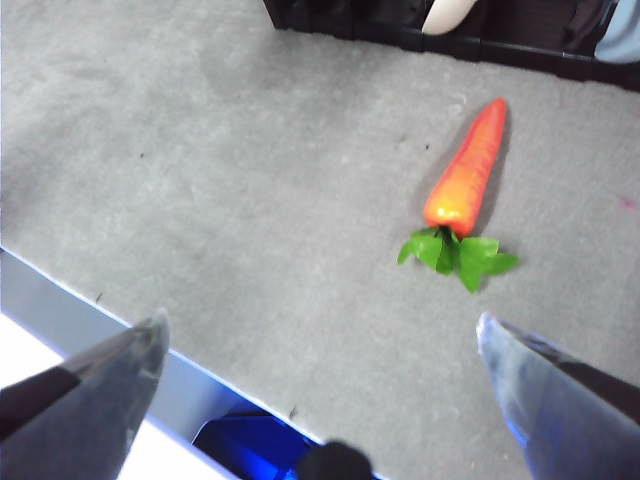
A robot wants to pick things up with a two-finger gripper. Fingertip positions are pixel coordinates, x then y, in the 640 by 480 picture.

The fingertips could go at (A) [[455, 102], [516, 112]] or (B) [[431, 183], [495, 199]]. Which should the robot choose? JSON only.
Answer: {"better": "B", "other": "off_balance"}

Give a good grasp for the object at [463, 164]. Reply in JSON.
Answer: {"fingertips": [[434, 174], [501, 198]]}

